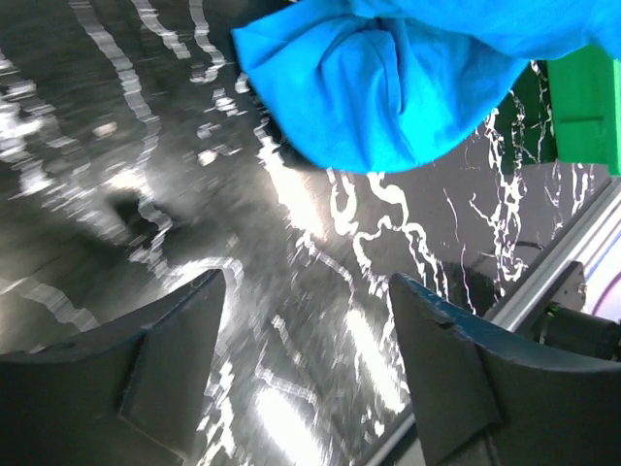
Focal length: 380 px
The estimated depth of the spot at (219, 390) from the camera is 8.7 inches.
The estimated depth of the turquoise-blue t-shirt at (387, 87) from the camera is 7.6 inches.
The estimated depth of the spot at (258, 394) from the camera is 9.3 inches.
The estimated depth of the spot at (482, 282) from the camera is 14.3 inches.
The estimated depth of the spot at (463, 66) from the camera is 7.7 inches.
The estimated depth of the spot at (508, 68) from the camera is 7.2 inches.
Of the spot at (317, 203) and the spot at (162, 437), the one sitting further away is the spot at (317, 203).
